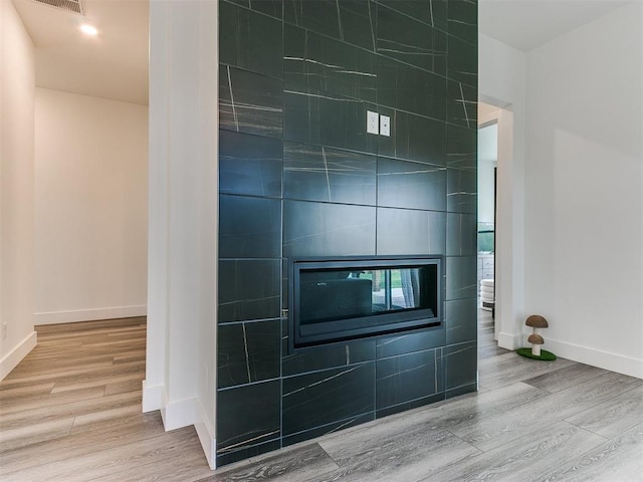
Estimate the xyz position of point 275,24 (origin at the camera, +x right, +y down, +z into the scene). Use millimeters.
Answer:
(-226, -1069, 1691)

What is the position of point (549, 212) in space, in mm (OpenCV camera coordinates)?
(2104, -265, 3168)

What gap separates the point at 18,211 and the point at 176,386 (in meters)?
2.31

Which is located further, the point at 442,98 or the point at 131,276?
the point at 131,276

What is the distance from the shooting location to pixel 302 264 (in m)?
1.76

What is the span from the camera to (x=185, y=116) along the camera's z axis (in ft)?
6.36

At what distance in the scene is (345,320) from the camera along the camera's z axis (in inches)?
76.4

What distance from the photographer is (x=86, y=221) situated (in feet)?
14.5

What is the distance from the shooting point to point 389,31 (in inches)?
81.2

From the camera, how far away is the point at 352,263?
191 cm

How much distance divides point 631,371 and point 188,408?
10.5ft

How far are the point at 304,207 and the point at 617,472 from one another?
6.08 feet

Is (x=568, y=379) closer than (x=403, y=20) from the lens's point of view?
No

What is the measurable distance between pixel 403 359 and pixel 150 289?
1587mm

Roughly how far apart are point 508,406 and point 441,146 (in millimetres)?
1706

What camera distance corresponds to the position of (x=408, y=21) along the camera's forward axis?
2139 millimetres

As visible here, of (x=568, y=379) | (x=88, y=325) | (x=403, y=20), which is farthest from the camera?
(x=88, y=325)

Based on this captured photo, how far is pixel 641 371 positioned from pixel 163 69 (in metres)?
3.98

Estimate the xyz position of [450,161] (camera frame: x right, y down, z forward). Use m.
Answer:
(0.87, -0.54, 2.32)

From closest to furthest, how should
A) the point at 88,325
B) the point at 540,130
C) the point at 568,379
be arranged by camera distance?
1. the point at 568,379
2. the point at 540,130
3. the point at 88,325

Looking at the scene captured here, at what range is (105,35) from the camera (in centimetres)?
309

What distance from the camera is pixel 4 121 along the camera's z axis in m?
2.60
